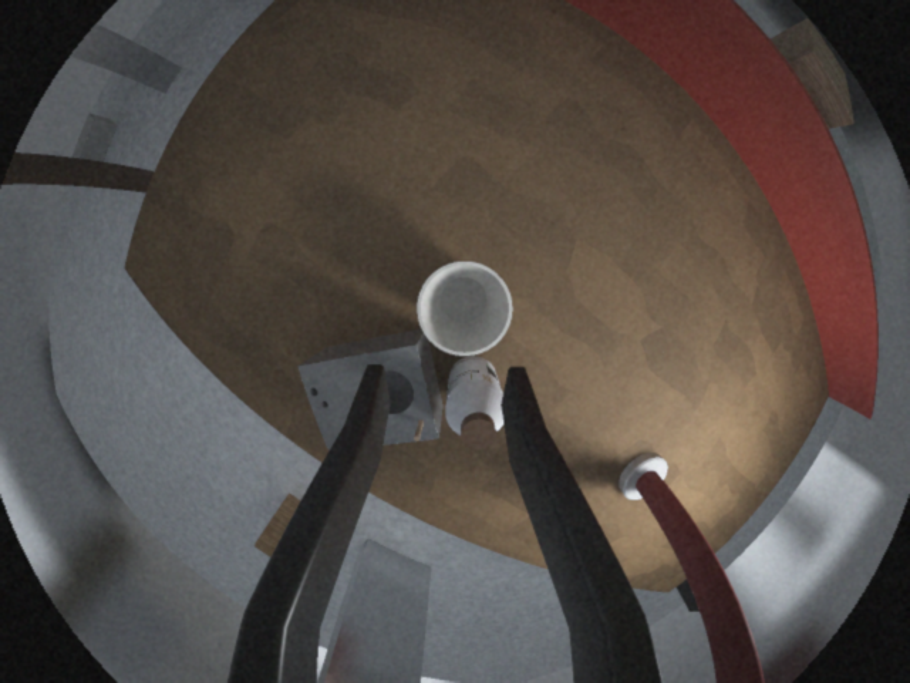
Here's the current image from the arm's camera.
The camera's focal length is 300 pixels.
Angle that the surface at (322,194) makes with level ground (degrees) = 0°
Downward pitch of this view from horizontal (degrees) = 76°
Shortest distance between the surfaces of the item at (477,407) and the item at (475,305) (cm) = 2.7 centimeters
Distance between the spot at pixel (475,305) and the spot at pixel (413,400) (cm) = 13.0 centimeters
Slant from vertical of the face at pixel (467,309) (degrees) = 90°
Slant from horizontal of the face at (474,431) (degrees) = 0°
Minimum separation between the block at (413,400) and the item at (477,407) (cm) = 1.4 centimeters
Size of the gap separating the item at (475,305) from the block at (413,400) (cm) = 1.5 centimeters
